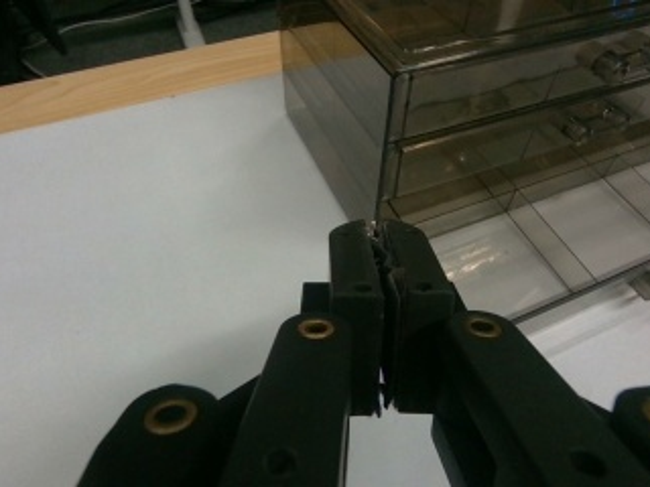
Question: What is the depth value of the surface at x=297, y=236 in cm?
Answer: 23.8

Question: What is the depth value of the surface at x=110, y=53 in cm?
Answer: 149.6

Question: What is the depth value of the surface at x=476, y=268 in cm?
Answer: 22.4

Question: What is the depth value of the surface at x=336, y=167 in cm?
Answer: 23.6

